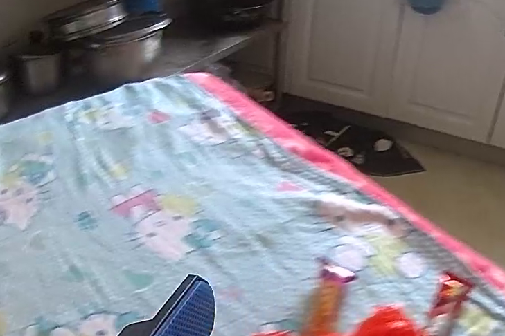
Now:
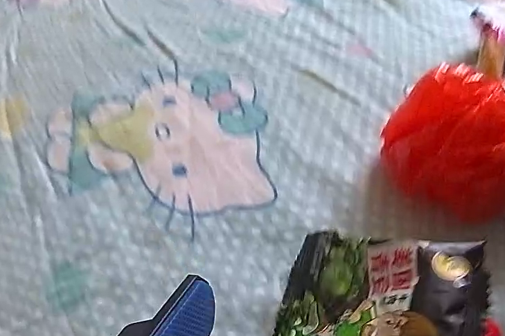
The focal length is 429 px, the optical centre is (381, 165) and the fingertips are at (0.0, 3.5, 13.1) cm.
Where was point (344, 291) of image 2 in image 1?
out of view
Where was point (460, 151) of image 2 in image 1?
out of view
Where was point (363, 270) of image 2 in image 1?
out of view
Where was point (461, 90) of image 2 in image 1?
out of view
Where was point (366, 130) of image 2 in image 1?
out of view
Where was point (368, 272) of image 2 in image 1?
out of view
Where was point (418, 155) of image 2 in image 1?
out of view
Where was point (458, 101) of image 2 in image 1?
out of view
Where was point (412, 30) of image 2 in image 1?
[276, 271]
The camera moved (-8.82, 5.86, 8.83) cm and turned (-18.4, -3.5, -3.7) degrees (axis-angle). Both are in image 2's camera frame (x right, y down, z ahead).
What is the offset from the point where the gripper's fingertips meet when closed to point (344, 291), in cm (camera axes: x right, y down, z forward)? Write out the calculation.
In image 1: out of view, so can't triangulate
Depth by eye ≈ 13.9 cm
Right of the camera = (x − centre x) × depth / focal length = (344 − 381) × 13.9 / 429 = -1.2 cm
Down from the camera = (y − centre y) × depth / focal length = (291 − 165) × 13.9 / 429 = 4.1 cm
Offset = (right, down, depth) − fingertips = (-1.2, 4.1, 13.9) − (0.0, 3.5, 13.1) = (-1.2, 0.6, 0.8) cm
Between the fingers? maybe
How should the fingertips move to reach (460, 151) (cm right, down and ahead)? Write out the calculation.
In image 1: out of view, so can't triangulate
Depth by eye ≈ 16.5 cm
Right of the camera = (x − centre x) × depth / focal length = (460 − 381) × 16.5 / 429 = 3.0 cm
Down from the camera = (y − centre y) × depth / focal length = (151 − 165) × 16.5 / 429 = -0.5 cm
Offset = (right, down, depth) − fingertips = (3.0, -0.5, 16.5) − (0.0, 3.5, 13.1) = (3.0, -4.0, 3.4) cm
Between the fingers? no
